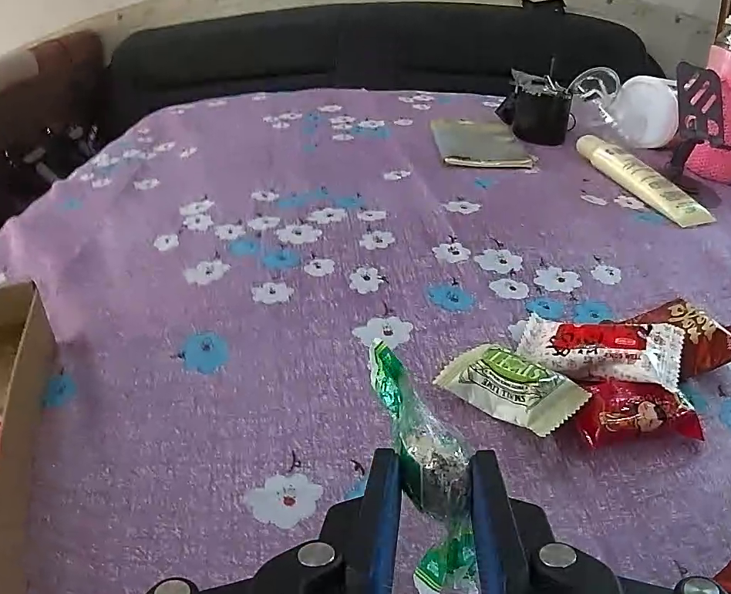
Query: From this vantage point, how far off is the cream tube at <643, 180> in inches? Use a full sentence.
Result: The cream tube at <643, 180> lies at roughly 13.2 inches from the camera.
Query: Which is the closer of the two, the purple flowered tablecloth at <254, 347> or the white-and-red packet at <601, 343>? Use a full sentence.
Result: The purple flowered tablecloth at <254, 347> and the white-and-red packet at <601, 343> differ in depth, and the closer of them is the white-and-red packet.
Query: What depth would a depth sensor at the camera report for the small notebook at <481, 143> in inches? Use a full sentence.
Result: The small notebook at <481, 143> appears at a camera distance of 16.5 inches.
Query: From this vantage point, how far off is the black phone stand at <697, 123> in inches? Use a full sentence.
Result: The scene depth at the black phone stand at <697, 123> is 13.2 inches.
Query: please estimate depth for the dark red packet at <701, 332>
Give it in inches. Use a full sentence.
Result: From where the picture was taken, the dark red packet at <701, 332> is about 6.9 inches away.
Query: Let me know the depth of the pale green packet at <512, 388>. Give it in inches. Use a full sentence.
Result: Seen from the camera, the pale green packet at <512, 388> lies at a depth of 6.7 inches.
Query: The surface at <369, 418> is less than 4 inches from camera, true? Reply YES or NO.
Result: NO
